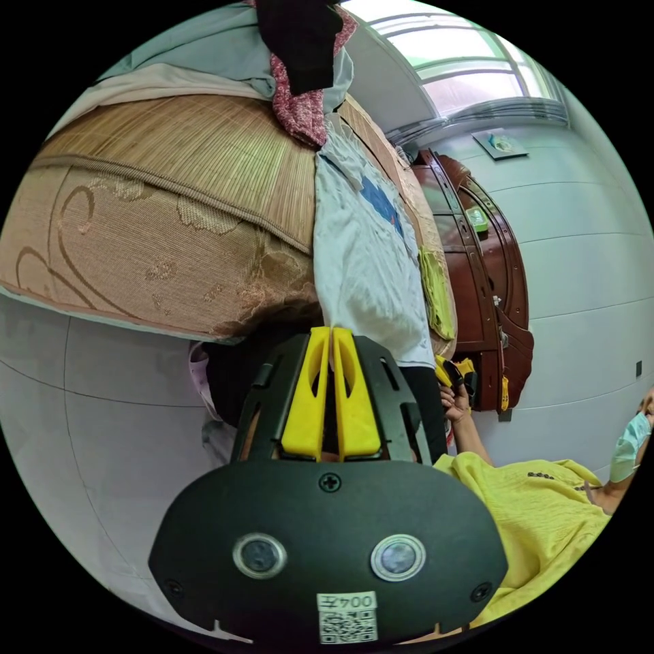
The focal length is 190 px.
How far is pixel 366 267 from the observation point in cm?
39.2

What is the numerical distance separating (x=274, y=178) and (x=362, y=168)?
473 millimetres

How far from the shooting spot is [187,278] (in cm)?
17.7

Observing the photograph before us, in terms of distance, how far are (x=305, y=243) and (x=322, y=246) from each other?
0.97 inches

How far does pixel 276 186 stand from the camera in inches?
8.81

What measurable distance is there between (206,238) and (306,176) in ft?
0.811

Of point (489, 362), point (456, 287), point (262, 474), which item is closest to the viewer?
point (262, 474)

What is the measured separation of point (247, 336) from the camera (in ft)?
1.081

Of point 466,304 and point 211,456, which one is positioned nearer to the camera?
point 211,456

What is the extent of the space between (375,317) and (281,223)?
0.270 m

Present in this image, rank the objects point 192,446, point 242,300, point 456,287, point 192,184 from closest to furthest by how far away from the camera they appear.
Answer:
1. point 192,184
2. point 242,300
3. point 192,446
4. point 456,287

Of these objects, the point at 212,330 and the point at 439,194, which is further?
the point at 439,194

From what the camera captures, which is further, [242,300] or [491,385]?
[491,385]

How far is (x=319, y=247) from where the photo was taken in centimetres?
25.2

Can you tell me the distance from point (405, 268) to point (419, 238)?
0.651m

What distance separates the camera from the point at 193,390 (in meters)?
0.601

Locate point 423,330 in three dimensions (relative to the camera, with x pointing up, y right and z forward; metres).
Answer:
(0.012, 0.349, 0.661)

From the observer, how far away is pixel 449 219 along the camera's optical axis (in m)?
1.234

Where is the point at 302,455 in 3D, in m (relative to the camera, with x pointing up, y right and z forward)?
(-0.043, -0.009, 0.060)

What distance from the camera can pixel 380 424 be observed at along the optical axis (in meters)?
0.068

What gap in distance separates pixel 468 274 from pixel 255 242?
4.757 ft

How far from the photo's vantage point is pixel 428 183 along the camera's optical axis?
1381 mm

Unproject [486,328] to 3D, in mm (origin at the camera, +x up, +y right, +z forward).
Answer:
(35, 1035, 1010)
